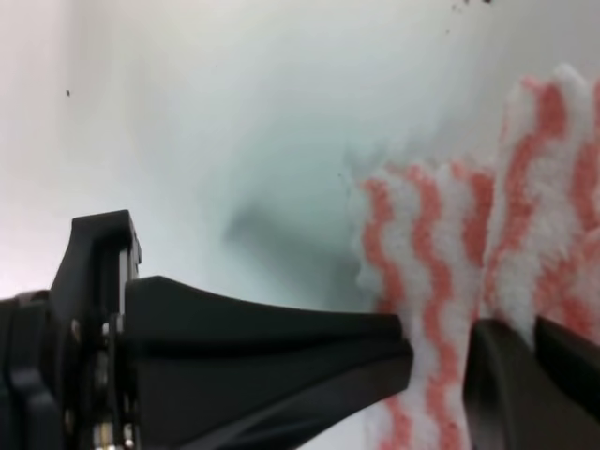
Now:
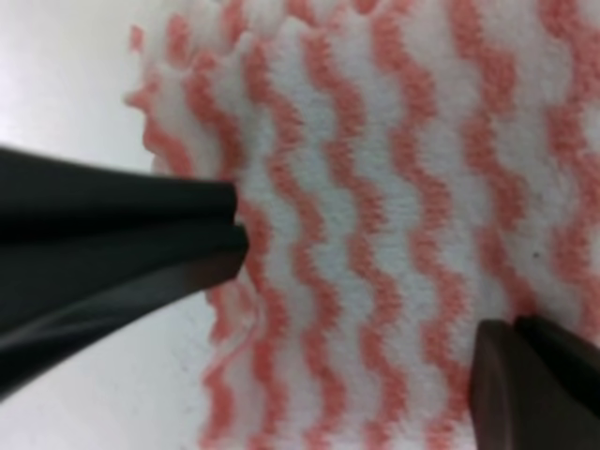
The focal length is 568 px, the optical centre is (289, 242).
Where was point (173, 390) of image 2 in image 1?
out of view
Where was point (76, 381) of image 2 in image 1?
out of view
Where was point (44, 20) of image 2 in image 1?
[231, 264]
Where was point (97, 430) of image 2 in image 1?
out of view
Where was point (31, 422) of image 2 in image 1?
out of view
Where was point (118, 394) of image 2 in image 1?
out of view
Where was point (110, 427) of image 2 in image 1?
out of view
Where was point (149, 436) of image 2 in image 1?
out of view
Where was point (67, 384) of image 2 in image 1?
out of view
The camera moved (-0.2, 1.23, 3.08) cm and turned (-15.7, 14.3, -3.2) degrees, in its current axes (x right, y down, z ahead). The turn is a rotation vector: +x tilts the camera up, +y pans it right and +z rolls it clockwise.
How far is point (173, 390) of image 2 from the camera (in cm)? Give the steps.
Match in image 1: out of view, so can't triangulate
Estimated depth: about 18.2 cm
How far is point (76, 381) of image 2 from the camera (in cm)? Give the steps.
Match in image 1: out of view, so can't triangulate
Estimated depth: about 19.9 cm
